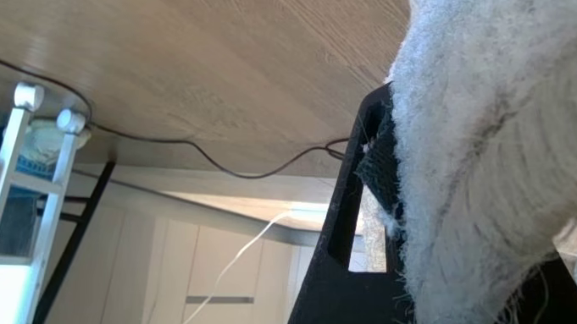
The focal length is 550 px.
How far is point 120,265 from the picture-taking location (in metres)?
1.876

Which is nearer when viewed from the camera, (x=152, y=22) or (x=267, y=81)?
(x=152, y=22)

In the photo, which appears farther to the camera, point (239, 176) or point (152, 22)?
point (239, 176)

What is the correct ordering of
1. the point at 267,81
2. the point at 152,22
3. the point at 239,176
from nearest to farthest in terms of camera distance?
1. the point at 152,22
2. the point at 267,81
3. the point at 239,176

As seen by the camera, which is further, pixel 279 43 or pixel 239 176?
pixel 239 176

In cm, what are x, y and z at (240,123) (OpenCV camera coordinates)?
(-8.5, -7.3, 104.8)

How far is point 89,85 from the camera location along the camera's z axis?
978 millimetres

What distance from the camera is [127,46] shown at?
76.1 cm

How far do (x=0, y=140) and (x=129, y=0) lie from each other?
29.06 inches

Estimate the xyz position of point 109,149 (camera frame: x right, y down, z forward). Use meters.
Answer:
(-0.449, -0.035, 1.493)

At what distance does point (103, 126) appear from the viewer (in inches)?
49.85

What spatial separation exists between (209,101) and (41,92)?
29.7 centimetres

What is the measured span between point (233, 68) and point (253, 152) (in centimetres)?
51.9

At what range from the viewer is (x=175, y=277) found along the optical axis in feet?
6.837

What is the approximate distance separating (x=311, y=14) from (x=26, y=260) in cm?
73.0

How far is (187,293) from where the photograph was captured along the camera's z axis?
214.5cm

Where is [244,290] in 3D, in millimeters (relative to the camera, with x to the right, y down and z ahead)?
(-174, 542, 2412)

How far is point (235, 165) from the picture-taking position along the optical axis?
1.478 m

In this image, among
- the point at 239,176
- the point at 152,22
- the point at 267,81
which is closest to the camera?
the point at 152,22

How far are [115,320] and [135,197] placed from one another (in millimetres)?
404

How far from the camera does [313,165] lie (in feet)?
4.324

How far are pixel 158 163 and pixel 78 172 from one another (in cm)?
21.6

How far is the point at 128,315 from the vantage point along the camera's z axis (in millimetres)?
1937
